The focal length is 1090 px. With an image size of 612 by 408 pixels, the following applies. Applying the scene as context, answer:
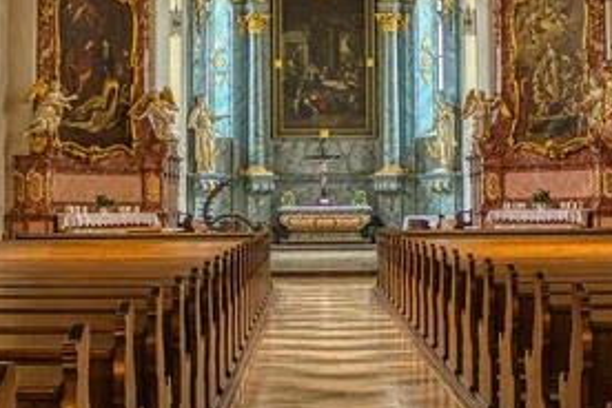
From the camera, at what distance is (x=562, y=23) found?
53.1ft

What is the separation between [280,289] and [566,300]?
11.1 m

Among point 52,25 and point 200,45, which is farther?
point 200,45

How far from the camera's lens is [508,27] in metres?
16.6

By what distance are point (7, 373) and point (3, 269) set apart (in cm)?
512

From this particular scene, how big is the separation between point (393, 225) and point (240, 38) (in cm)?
539

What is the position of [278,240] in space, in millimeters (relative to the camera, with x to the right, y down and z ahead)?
(-580, 764, 22980)

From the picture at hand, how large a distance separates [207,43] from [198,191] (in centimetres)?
357

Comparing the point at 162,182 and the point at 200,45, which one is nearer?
the point at 162,182

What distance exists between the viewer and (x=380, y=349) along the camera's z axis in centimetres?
900

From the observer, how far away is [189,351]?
5040mm

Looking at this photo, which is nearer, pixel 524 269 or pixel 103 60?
pixel 524 269

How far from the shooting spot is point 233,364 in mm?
7703

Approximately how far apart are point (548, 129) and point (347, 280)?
155 inches

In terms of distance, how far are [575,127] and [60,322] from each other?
13.4 meters

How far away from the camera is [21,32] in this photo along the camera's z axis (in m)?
15.6

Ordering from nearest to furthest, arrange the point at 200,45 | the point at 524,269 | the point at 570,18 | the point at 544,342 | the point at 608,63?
the point at 544,342 → the point at 524,269 → the point at 608,63 → the point at 570,18 → the point at 200,45

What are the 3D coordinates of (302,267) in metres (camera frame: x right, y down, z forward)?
(-0.05, 1.04, 18.12)

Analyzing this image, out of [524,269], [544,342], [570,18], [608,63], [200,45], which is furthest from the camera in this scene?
[200,45]

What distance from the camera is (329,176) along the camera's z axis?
79.2 feet

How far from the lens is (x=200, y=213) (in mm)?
22361

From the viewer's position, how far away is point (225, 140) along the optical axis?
23847 millimetres

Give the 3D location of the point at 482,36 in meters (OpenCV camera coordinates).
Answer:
(3.20, -3.04, 19.57)
